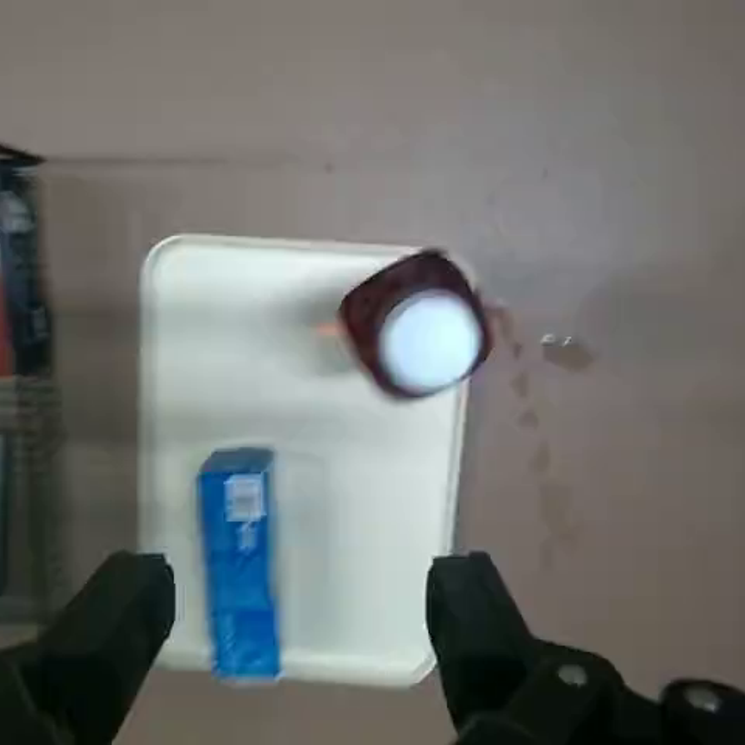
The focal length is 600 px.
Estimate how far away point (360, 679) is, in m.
0.541
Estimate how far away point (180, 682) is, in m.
0.549
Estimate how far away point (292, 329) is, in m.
0.490
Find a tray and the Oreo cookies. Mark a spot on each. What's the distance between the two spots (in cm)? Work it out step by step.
Tray: pixel (304, 373), depth ≈ 49.6 cm
Oreo cookies: pixel (239, 559), depth ≈ 46.5 cm
Gap across the image ≈ 15.3 cm
Depth gap = 49.6 - 46.5 = 3.1 cm
Distance = √(gap across the image² + depth gap²) = √(15.3² + 3.1²) = 15.6 cm
